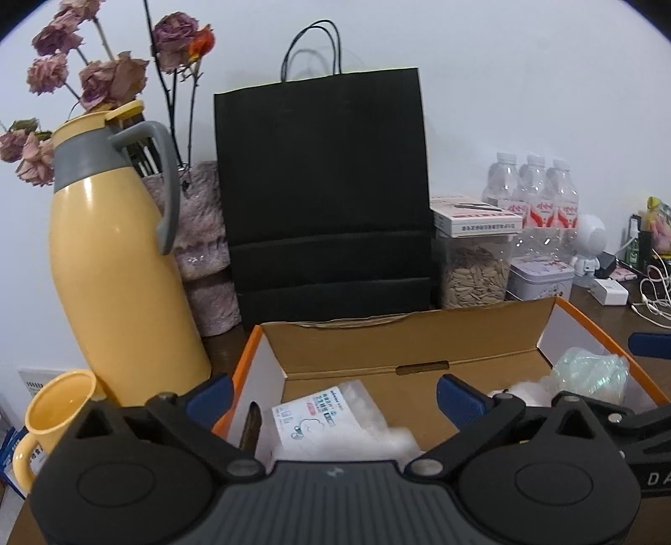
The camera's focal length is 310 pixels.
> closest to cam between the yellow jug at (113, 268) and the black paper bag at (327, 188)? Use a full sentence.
From the camera's viewpoint, the closer of the yellow jug at (113, 268) and the black paper bag at (327, 188) is the yellow jug.
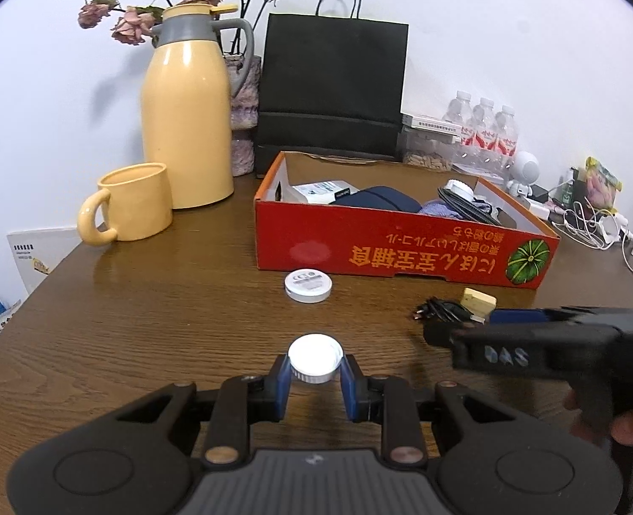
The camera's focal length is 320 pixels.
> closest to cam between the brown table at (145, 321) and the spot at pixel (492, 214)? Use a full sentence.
From the camera's viewpoint, the closer of the brown table at (145, 321) and the spot at pixel (492, 214) is the brown table at (145, 321).
